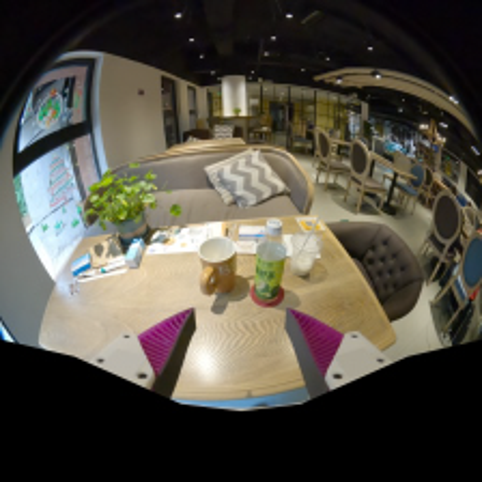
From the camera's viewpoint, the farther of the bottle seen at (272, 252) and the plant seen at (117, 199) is the plant.
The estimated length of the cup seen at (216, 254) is 5 in.
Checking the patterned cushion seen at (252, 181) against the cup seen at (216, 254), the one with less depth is the cup.
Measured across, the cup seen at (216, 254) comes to 3 in.
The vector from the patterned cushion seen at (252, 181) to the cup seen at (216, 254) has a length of 38 in.
